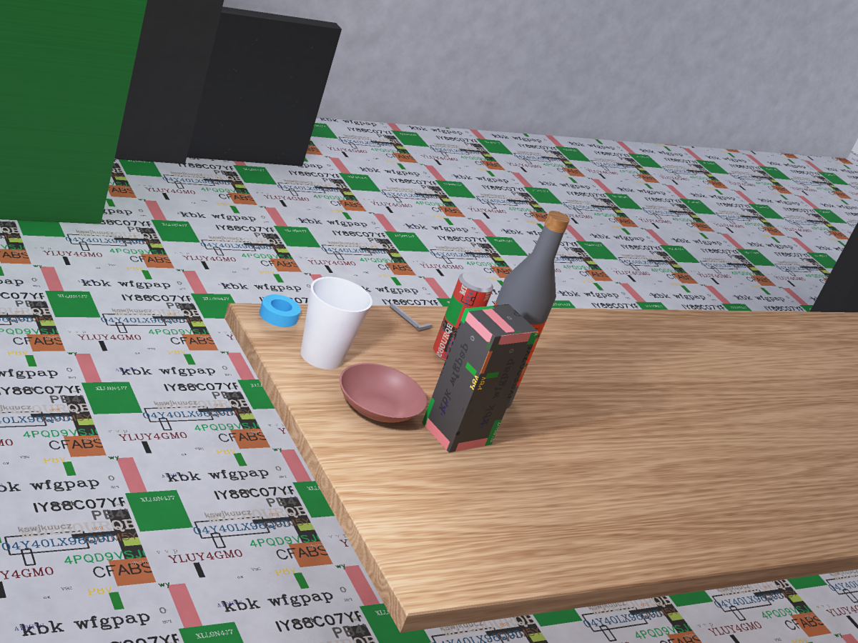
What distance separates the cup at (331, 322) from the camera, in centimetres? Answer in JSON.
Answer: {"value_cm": 175}
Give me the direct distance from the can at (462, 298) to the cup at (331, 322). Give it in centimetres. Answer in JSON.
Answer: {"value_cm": 22}
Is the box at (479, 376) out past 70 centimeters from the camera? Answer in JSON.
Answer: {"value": true}
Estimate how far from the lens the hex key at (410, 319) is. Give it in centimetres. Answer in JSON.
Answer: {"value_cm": 198}
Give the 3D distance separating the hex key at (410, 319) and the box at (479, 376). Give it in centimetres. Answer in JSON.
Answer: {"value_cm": 34}
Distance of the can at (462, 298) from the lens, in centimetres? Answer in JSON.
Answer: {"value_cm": 187}
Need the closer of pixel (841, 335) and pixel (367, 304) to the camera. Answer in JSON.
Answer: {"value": "pixel (367, 304)"}
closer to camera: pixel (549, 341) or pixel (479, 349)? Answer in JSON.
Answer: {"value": "pixel (479, 349)"}
